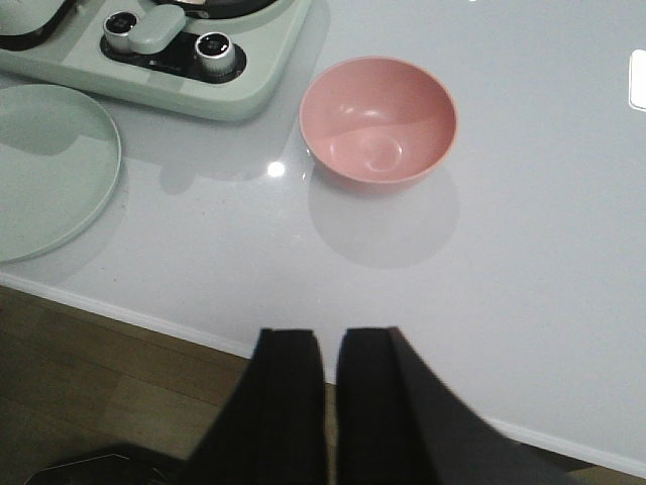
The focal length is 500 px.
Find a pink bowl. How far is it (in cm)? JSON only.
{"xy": [378, 118], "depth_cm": 47.1}
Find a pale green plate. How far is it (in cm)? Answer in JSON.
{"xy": [59, 138], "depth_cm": 46.7}
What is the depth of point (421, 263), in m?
0.423
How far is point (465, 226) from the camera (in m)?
0.439
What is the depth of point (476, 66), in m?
0.522
